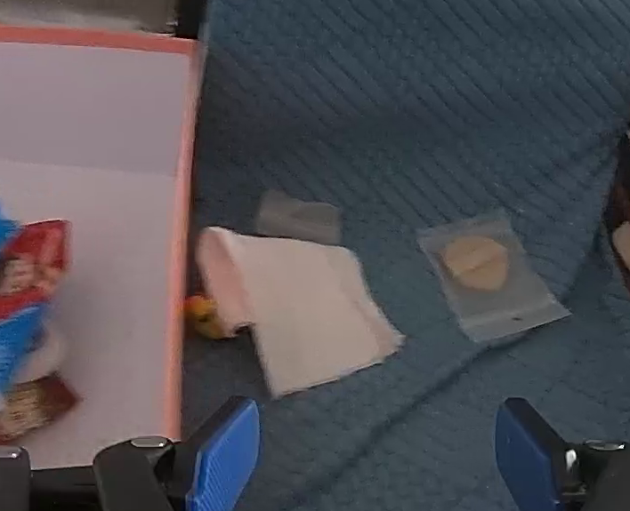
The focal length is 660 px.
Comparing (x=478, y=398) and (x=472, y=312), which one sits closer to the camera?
(x=478, y=398)

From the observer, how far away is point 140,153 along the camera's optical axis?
494 millimetres

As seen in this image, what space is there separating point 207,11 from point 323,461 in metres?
0.304

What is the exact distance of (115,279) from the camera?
0.422 m

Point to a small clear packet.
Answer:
(301,215)

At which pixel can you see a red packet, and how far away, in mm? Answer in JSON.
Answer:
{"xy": [20, 268], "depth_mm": 349}

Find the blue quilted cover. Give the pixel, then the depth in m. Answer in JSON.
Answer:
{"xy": [452, 55], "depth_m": 0.466}

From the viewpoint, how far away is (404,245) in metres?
0.511

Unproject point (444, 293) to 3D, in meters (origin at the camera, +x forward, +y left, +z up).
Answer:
(0.481, -0.094, -0.028)

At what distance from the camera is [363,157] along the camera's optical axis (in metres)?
0.509

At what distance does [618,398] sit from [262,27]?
364 mm

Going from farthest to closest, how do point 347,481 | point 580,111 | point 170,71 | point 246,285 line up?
1. point 580,111
2. point 170,71
3. point 246,285
4. point 347,481

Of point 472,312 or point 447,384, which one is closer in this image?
point 447,384

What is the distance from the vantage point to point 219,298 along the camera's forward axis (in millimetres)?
399

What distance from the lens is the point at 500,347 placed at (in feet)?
1.489

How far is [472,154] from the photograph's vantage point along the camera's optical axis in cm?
51.7

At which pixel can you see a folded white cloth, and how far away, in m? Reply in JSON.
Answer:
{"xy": [310, 304], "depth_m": 0.430}

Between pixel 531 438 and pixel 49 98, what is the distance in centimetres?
43.8

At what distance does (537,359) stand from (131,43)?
14.26 inches

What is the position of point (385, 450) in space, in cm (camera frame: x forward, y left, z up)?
(37.3, -4.0, -11.3)

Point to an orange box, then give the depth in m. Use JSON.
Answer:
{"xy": [181, 197], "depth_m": 0.318}

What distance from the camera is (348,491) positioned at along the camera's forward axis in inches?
13.72
